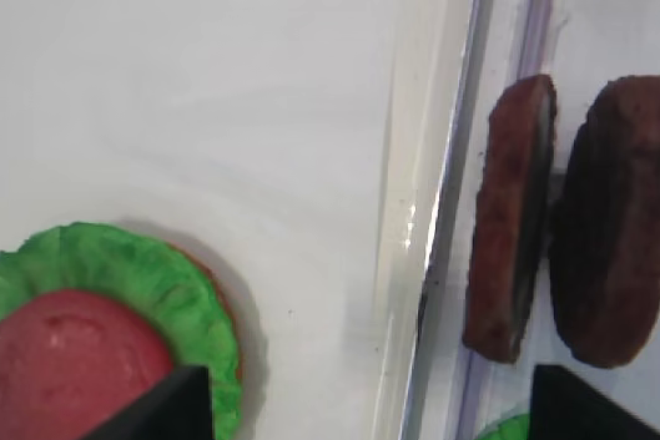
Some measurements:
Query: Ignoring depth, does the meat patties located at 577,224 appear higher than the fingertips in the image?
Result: Yes.
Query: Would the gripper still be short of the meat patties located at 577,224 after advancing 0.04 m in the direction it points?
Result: yes
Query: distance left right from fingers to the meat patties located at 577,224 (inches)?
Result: In the left-right direction, the meat patties located at 577,224 is displaced from the claw by 2.7 in to the right.
